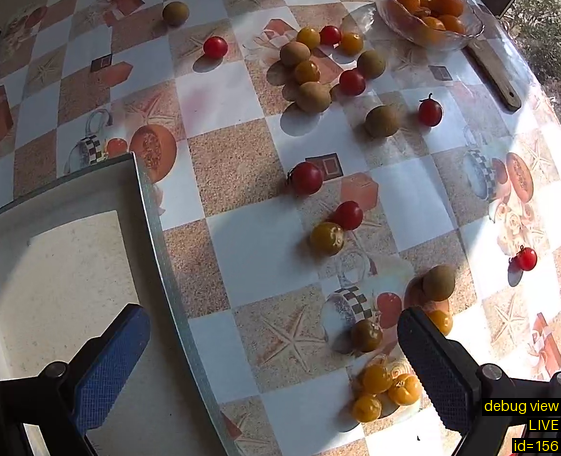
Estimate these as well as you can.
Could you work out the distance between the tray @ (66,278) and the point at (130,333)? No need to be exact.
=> ~15 centimeters.
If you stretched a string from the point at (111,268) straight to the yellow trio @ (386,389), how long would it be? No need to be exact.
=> ~22 centimeters.
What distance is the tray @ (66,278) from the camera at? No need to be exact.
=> ~19 centimeters.
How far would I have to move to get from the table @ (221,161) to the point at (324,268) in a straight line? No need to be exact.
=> ~11 centimeters.
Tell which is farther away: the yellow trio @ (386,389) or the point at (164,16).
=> The point at (164,16).
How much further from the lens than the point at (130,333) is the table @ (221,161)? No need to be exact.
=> ~13 centimeters.
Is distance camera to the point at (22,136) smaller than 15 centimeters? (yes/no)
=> No.
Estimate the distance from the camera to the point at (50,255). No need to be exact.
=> ~19 centimeters.
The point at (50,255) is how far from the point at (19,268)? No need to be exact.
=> ~4 centimeters.
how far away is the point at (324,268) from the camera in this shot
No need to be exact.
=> ~21 centimeters.
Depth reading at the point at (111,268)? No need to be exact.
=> ~19 centimeters.
